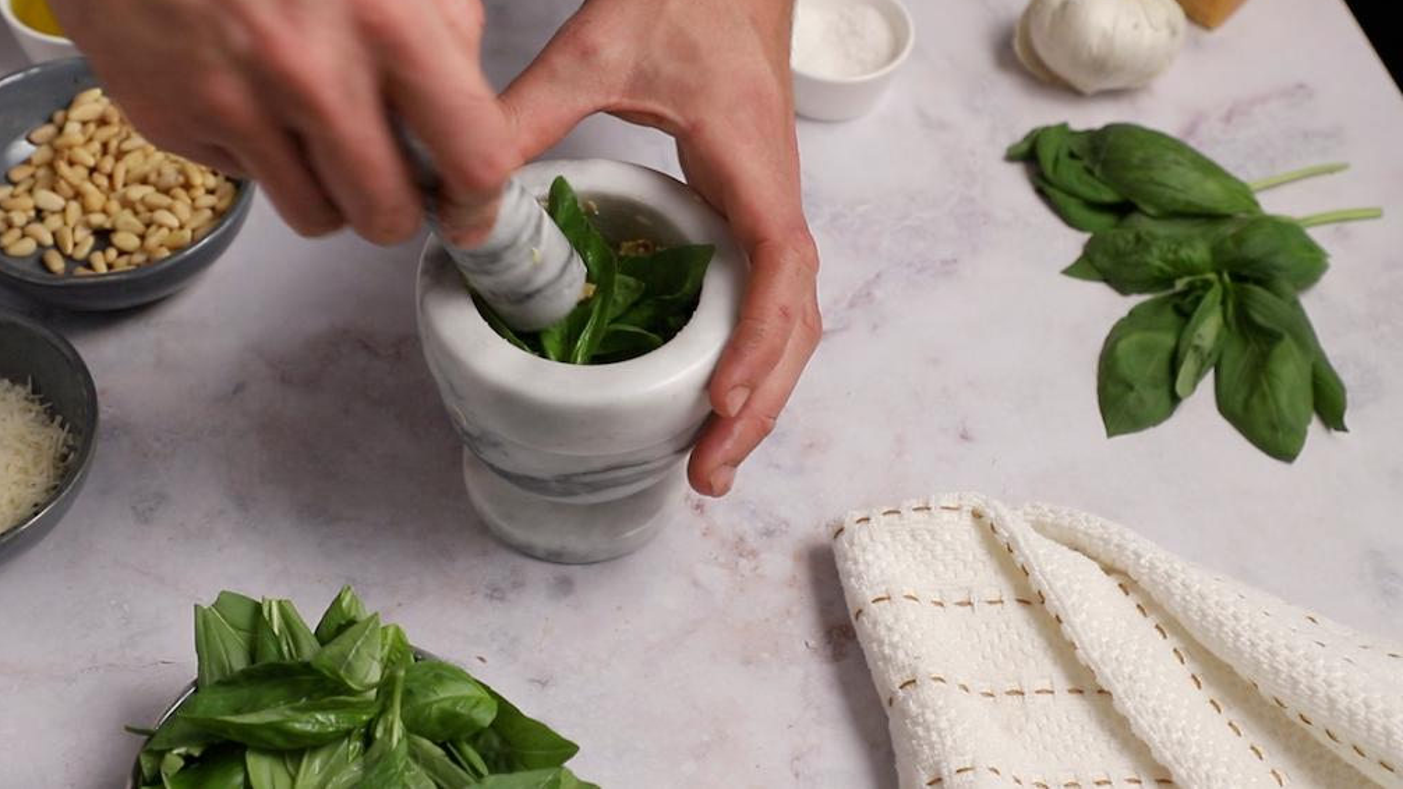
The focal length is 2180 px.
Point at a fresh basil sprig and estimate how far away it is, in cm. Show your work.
Position in the image: (1194, 280)
Endpoints: (1063, 123), (1304, 438)
Apparent span = √((1304 − 1063)² + (438 − 123)²) = 397 px
Actual span ≈ 16.2 cm
Distance from the camera = focal length × actual span ÷ apparent span = 2180 × 16.2 ÷ 397 = 89.0 cm
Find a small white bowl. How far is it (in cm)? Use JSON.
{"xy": [844, 84], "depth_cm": 93.5}
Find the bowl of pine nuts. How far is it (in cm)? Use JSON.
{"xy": [74, 195], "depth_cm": 87.9}
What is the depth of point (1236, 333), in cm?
87.9
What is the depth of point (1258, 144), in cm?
96.7
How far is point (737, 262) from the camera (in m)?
0.77
